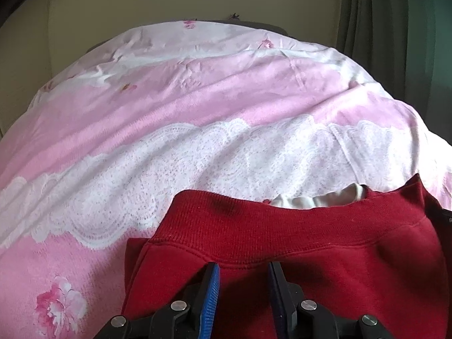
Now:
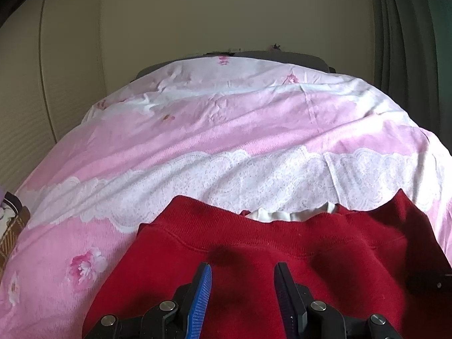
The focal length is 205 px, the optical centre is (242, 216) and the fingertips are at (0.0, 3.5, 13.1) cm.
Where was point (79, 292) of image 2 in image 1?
out of view
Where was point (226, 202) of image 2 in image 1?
[232, 188]
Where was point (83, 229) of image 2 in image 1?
[40, 252]
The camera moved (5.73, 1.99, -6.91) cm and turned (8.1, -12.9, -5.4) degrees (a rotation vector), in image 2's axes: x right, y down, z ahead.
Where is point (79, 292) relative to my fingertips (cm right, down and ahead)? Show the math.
In image 1: out of view, so can't triangulate
Depth by eye: about 17.1 cm
Right of the camera: about -19.1 cm
Down from the camera: about 9.0 cm
Offset = (right, down, depth) - fingertips = (-19.1, 9.0, 17.1) - (0.0, 3.5, 13.1) = (-19.1, 5.5, 4.0) cm
Between the fingers? no
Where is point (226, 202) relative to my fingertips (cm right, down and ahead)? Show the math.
In image 1: (232, 188)
Lens distortion: small
Without the rotation = (232, 188) rotated by (-8.1, 12.9, 5.4) degrees = (280, 218)
Disparity in x = 280 - 226 = 54 px
Pixels from centre = 280 - 242 = 38 px
Depth = (focal length * move right - pixels from centre * move ahead) / disparity = (205 * 5.73 - 38 * (-6.91)) / 54 = (1174.65 - (-262.58)) / 54 = 1437.23 / 54 = 26.6 cm
Right of the camera = (x - centre x) * depth / focal length = (226 - 242) * 26.6 / 205 = -2.1 cm
Down from the camera = (y - centre y) * depth / focal length = (202 - 216) * 26.6 / 205 = -1.8 cm
Offset = (right, down, depth) - fingertips = (-2.1, -1.8, 26.6) - (0.0, 3.5, 13.1) = (-2.1, -5.3, 13.5) cm
Between the fingers? no
